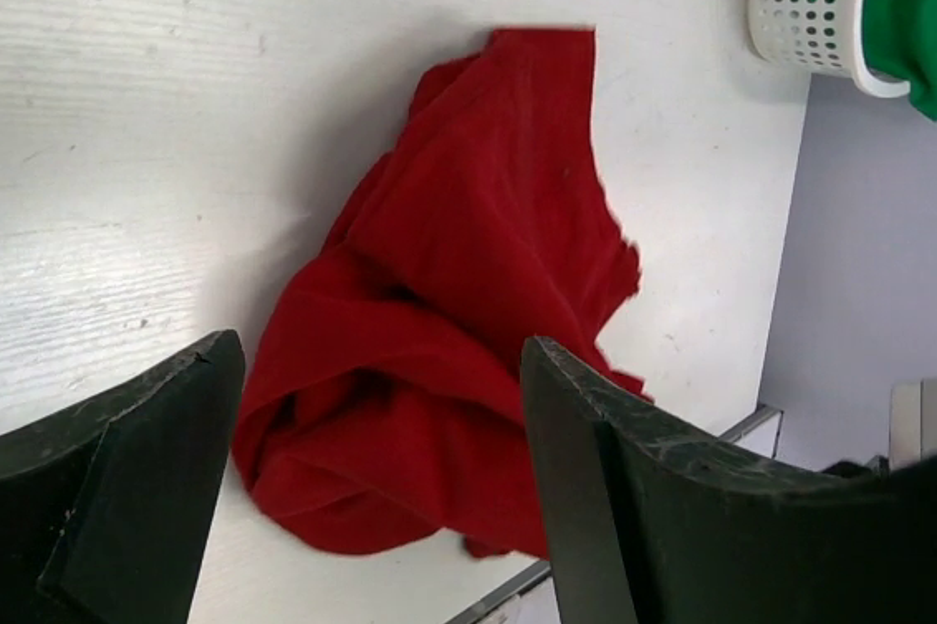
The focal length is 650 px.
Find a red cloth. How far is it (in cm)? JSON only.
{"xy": [477, 244], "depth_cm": 25.7}
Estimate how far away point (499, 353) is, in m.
0.268
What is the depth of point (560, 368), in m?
0.118
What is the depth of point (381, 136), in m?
0.306
